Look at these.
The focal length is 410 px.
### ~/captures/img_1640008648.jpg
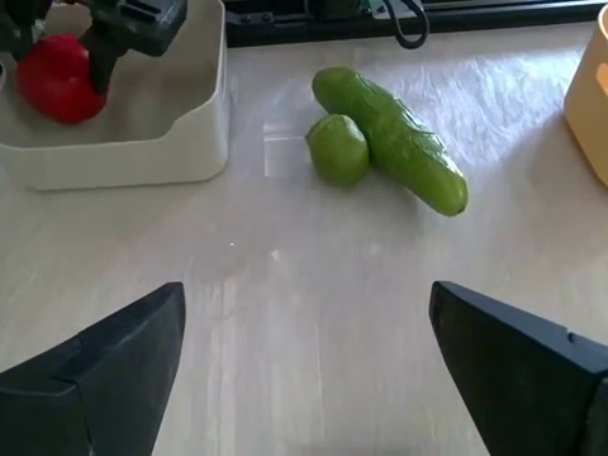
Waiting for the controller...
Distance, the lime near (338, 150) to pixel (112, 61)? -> 18.2 centimeters
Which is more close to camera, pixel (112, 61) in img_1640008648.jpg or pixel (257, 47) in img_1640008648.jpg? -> pixel (112, 61) in img_1640008648.jpg
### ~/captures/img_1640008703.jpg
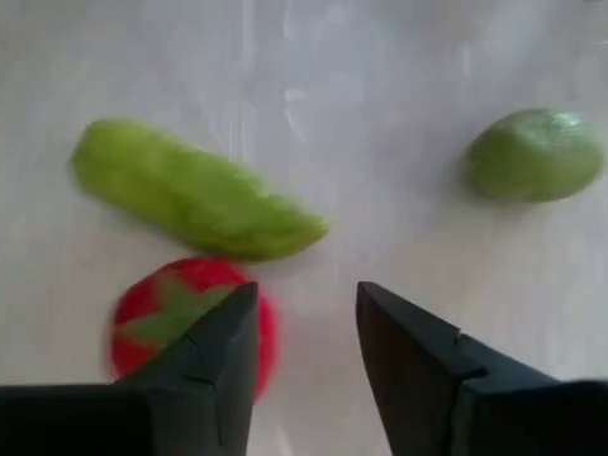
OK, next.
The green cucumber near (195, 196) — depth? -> 17.8 centimeters
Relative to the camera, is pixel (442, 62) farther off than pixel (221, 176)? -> yes
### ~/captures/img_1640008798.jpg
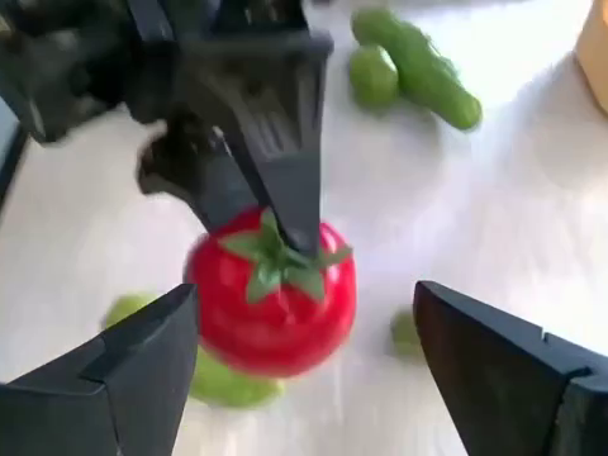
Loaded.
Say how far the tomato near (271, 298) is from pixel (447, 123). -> 28.2 centimeters
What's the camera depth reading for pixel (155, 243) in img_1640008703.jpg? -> 21.8 centimeters
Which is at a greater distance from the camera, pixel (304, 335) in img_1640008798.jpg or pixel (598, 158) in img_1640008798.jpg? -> pixel (598, 158) in img_1640008798.jpg
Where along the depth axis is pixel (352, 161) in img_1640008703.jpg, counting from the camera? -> 22.7 centimeters
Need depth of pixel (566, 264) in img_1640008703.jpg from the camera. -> 21.1 centimeters
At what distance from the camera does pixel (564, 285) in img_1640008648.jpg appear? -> 28.9 centimeters
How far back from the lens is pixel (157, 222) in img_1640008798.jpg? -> 34.6 centimeters
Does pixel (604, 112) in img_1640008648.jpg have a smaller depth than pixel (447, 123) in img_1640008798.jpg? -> yes
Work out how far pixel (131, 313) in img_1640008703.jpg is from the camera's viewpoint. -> 14.8 centimeters
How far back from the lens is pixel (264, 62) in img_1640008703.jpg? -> 24.5 centimeters
